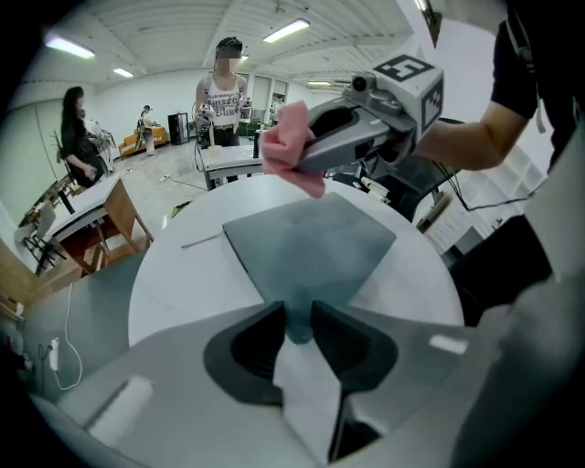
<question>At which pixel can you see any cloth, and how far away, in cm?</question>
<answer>[291, 151], 9.5cm</answer>
